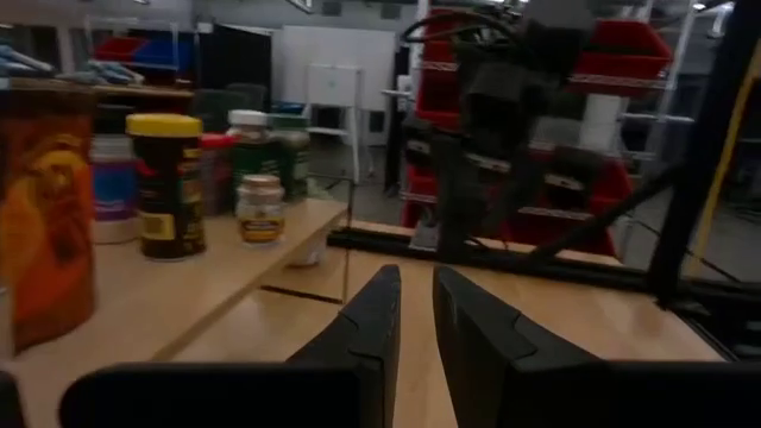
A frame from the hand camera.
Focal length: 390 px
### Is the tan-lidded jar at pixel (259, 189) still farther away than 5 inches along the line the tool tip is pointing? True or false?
True

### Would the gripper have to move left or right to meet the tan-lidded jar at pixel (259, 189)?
Left

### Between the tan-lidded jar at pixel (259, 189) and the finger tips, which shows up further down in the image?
The finger tips

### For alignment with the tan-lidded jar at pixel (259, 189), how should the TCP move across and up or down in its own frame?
Left 4.5 inches and down 1.3 inches

